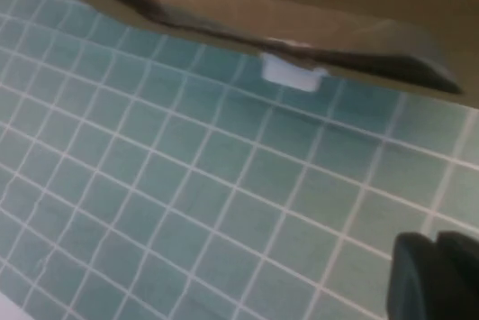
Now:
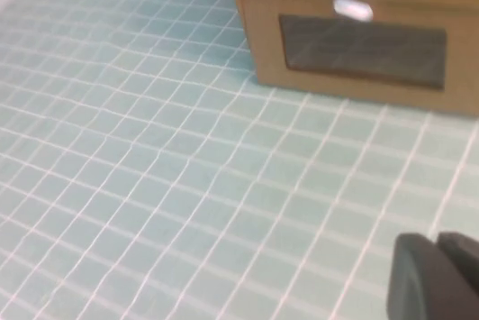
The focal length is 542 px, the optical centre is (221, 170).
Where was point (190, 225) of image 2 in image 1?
[198, 177]
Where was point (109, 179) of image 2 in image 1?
[99, 107]
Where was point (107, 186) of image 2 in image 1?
[97, 116]
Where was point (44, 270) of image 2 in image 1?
[34, 231]
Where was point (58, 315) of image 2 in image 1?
[55, 289]
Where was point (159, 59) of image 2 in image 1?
out of view
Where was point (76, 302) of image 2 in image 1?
[73, 274]
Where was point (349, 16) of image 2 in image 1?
out of view
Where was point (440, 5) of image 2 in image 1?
out of view
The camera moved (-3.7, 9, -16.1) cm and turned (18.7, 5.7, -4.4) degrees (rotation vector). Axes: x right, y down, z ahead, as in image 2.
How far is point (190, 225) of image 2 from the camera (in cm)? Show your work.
Match in image 1: (198, 177)
Lens distortion: small
Corrected for the turn = (198, 177) rotated by (-18.7, -5.7, 4.4) degrees = (132, 358)
Shift in y = 358 - 225 = 133 px
Pixels from centre = 358 - 170 = 188 px
Depth = (focal length × move down - pixels from centre × move ahead) / shift = (542 × 9 - 188 × (-16.1)) / 133 = (4878 - (-3026.8)) / 133 = 7904.8 / 133 = 59.4 cm
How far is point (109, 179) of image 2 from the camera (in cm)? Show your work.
Match in image 1: (99, 107)
Lens distortion: small
Corrected for the turn = (99, 107) rotated by (-18.7, -5.7, 4.4) degrees = (37, 275)
Shift in y = 275 - 179 = 96 px
Pixels from centre = 275 - 170 = 105 px
Depth = (focal length × move down - pixels from centre × move ahead) / shift = (542 × 9 - 105 × (-16.1)) / 96 = (4878 - (-1690.5)) / 96 = 6568.5 / 96 = 68.4 cm
